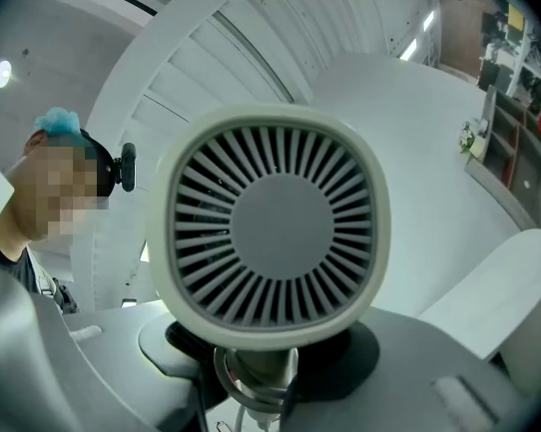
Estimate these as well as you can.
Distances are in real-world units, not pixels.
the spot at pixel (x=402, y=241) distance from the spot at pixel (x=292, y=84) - 144.1 centimetres
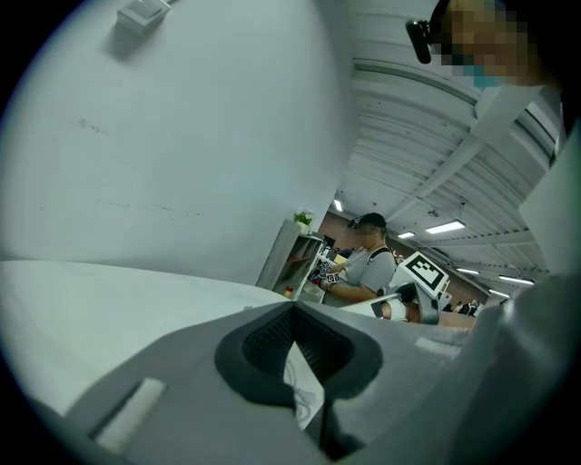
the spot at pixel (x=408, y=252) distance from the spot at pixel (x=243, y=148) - 542.9 centimetres
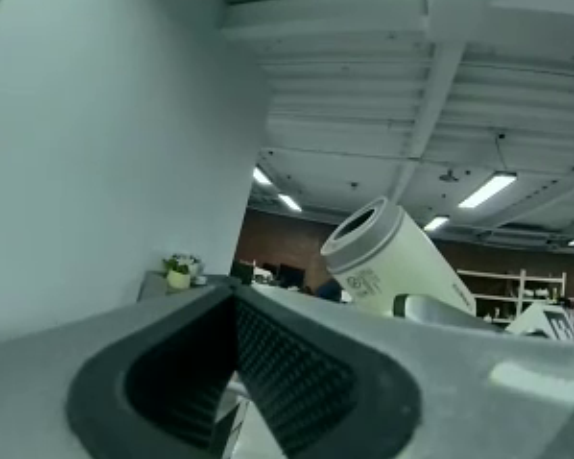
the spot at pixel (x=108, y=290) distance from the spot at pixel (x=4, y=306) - 42.1 centimetres
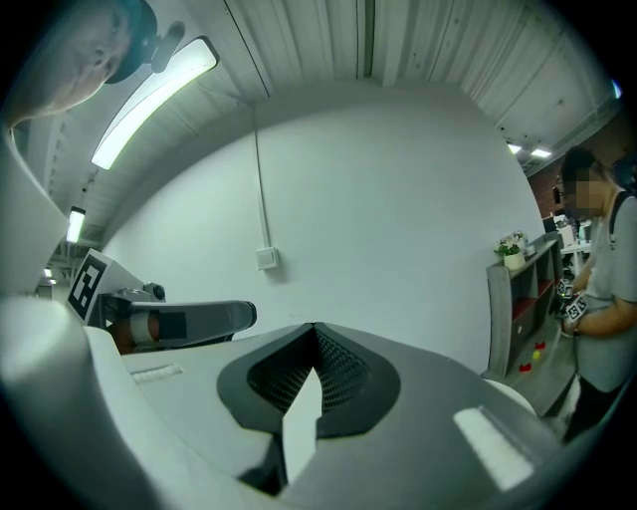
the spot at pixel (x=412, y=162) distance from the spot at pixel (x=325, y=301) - 77.5 centimetres
